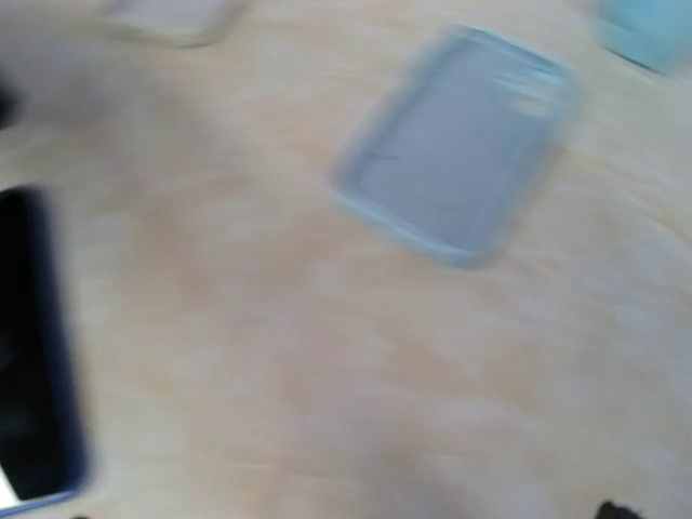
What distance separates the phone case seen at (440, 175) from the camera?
About 10.2 inches.

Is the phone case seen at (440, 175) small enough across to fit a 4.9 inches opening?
yep

